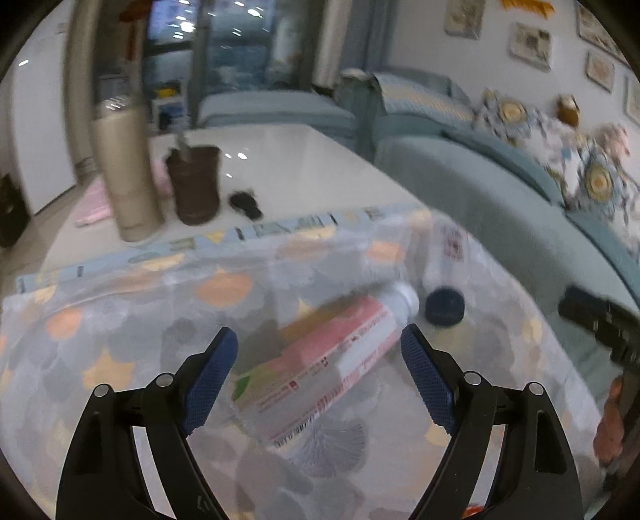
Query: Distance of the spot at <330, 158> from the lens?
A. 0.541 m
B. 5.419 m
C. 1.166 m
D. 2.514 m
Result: A
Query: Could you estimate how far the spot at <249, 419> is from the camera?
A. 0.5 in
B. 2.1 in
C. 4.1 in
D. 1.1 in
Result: C
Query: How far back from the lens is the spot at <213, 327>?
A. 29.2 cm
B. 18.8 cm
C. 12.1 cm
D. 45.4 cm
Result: B
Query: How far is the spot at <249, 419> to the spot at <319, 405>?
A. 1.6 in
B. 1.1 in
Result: A
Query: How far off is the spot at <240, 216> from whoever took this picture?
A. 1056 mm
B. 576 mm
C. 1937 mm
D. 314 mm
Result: D
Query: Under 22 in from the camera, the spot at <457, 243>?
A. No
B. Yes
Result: B
